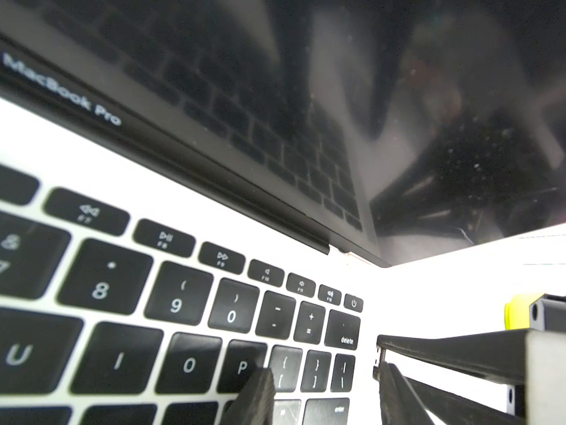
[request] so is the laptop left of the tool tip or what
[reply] Yes.
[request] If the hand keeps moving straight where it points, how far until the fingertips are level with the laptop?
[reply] Roughly 20 mm.
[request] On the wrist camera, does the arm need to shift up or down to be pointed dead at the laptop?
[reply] Up, toward the laptop.
